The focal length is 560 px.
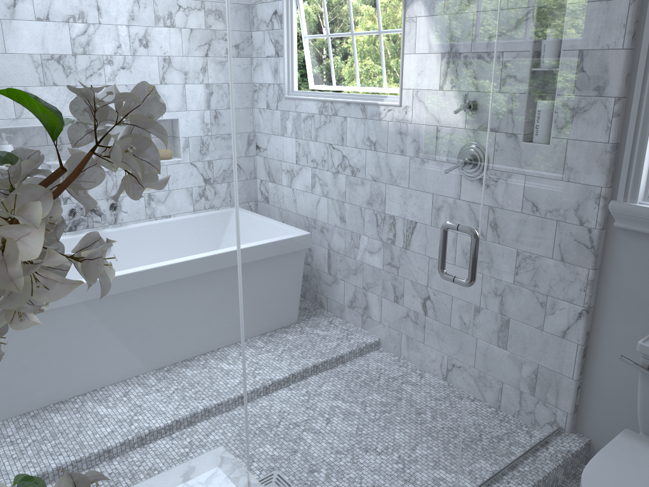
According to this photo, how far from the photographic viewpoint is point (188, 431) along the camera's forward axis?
3.31m

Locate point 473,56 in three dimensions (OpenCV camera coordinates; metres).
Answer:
(1.19, -1.49, 4.48)

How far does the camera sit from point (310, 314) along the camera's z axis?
4317 mm

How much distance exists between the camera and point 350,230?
4.40m

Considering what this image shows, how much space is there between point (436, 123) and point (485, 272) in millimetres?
1237

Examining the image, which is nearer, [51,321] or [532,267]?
[51,321]

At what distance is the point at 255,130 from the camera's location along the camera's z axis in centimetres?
526

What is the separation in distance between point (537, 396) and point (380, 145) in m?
2.23

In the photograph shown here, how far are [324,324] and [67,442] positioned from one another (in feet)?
6.01

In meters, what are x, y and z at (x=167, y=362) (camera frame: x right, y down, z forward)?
(-1.07, 0.81, 3.83)

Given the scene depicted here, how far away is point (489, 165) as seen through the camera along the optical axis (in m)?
4.21

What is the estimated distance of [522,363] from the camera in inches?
157

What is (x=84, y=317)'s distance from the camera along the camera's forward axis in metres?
3.84

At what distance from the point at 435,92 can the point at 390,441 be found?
2691mm

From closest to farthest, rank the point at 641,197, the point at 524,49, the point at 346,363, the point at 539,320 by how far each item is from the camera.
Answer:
the point at 641,197 → the point at 346,363 → the point at 539,320 → the point at 524,49

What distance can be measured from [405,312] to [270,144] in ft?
6.83

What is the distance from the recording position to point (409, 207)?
4224 mm

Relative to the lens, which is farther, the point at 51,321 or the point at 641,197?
the point at 51,321

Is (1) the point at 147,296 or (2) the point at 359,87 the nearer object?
(1) the point at 147,296

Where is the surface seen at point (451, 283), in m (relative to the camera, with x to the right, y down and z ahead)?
(0.90, 0.28, 3.96)

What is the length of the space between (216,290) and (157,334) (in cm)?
50

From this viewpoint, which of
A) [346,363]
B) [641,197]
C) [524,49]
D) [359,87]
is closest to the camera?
[641,197]

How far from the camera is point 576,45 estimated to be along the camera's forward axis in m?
4.50
